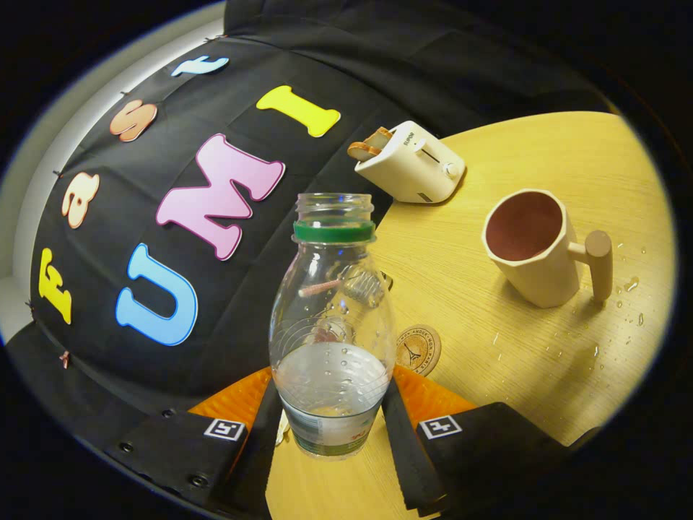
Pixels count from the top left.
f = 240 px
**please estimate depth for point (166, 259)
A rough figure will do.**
0.54 m

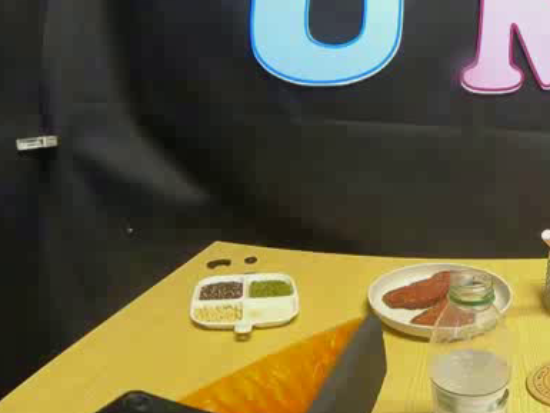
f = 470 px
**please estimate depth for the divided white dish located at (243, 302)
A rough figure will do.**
0.66 m

